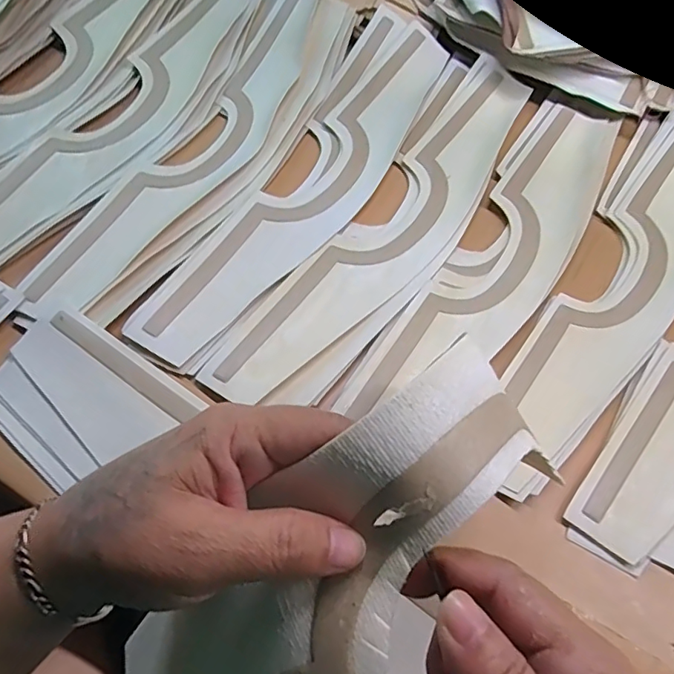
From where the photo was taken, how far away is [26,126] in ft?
1.626

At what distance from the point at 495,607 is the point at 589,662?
2.8 centimetres

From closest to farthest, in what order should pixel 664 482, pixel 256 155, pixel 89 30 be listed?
pixel 664 482
pixel 256 155
pixel 89 30

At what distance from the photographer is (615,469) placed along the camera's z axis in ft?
1.213

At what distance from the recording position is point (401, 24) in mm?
561

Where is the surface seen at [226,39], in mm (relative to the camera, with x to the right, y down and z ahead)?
(-118, -317, 561)

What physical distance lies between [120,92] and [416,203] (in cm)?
31.7

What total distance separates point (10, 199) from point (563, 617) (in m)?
0.503

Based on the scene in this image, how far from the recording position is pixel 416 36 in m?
0.560

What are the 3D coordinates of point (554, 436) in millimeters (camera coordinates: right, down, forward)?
(155, 71, 374)

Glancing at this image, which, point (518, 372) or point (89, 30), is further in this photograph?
point (89, 30)

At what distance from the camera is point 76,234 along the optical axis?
1.434 ft

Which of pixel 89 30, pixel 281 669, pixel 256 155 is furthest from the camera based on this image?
pixel 89 30

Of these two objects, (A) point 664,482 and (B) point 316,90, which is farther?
(B) point 316,90

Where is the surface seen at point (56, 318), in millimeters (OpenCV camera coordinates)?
(-211, -14, 394)

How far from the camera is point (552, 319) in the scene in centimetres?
42.5

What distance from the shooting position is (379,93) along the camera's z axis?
0.541 m

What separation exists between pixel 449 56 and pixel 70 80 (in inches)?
15.59

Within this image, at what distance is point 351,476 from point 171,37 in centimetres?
57.2

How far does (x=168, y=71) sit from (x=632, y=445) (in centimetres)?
54.5

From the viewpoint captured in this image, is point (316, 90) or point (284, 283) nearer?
point (284, 283)

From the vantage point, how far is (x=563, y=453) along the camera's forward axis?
36.9 centimetres

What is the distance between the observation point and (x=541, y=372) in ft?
1.318
